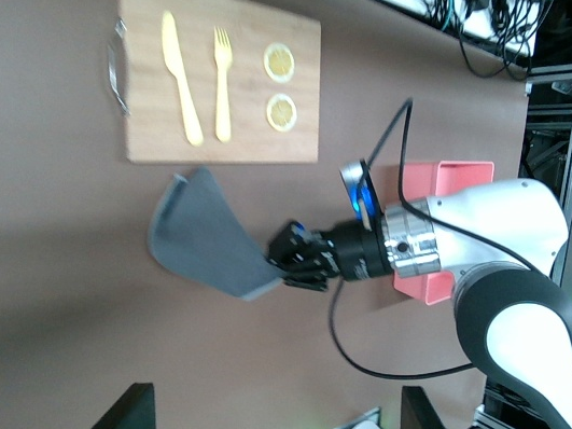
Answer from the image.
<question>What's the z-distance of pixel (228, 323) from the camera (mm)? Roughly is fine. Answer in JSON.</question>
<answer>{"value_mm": 721}</answer>
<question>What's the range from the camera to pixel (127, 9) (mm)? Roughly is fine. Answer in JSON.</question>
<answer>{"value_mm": 545}</answer>
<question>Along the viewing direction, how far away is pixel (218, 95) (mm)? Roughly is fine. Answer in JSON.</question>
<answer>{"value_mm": 629}</answer>
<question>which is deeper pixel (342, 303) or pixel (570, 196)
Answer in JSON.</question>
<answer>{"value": "pixel (570, 196)"}</answer>
